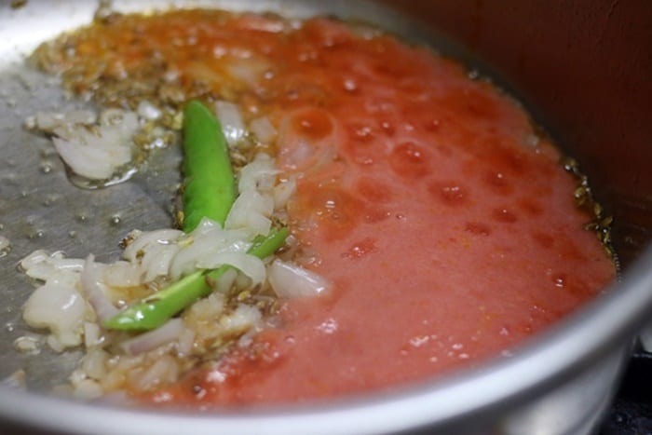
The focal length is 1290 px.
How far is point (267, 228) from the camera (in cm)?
33.0
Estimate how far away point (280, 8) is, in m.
0.43
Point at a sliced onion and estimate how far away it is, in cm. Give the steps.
Pixel: (92, 156)
Opposite edges: (54, 146), (128, 162)
Apparent size = sqrt((128 - 54)^2 + (162 - 146)^2) = 76 px
True size: about 2.1 cm
Depth = focal length * true size / apparent size = 1290 * 2.1 / 76 = 35.6 cm
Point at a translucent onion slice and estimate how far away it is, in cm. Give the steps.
Pixel: (96, 291)
Opposite edges: (86, 259), (106, 319)
Apparent size = sqrt((106 - 86)^2 + (319 - 259)^2) = 63 px
True size: about 1.5 cm
Depth = focal length * true size / apparent size = 1290 * 1.5 / 63 = 30.7 cm
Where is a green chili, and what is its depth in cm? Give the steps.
Pixel: (186, 290)
Opposite edges: (104, 327), (287, 234)
Apparent size = sqrt((287 - 104)^2 + (327 - 234)^2) = 205 px
True size: about 4.9 cm
Depth = focal length * true size / apparent size = 1290 * 4.9 / 205 = 30.8 cm
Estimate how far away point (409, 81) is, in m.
0.40
